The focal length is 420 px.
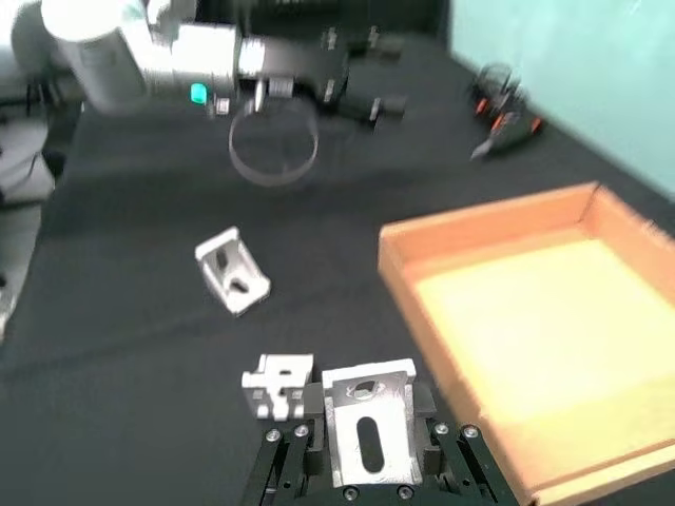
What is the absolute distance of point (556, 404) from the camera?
25.5 cm

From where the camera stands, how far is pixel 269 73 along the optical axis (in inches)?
13.95

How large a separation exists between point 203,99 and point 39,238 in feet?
0.648

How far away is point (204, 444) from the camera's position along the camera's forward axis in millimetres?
241

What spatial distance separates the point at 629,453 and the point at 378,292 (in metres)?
0.181

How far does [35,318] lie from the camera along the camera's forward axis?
0.310 metres

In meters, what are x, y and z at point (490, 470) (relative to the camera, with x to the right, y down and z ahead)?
(0.044, 0.062, 0.118)

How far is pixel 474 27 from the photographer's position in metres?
1.056

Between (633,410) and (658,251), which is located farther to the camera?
(658,251)

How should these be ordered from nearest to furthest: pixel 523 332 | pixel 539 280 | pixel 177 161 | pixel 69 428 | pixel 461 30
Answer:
pixel 69 428 < pixel 523 332 < pixel 539 280 < pixel 177 161 < pixel 461 30

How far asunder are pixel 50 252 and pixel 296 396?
27.6cm

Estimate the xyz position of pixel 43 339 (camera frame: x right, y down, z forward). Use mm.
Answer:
(-210, 62, 295)

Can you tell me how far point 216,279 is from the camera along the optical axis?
308 mm

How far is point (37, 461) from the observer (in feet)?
0.772

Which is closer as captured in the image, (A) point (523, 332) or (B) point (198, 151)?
(A) point (523, 332)

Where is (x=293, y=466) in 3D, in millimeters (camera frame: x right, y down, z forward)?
(-13, 62, 120)

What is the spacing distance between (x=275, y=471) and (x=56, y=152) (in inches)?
65.72

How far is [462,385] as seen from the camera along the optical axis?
9.02 inches

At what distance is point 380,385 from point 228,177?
0.342 m

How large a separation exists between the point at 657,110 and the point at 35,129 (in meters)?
2.441

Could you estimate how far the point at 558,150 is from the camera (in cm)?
47.5

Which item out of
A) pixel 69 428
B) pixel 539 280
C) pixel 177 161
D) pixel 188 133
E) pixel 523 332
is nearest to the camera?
pixel 69 428

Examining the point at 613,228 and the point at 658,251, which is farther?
the point at 613,228
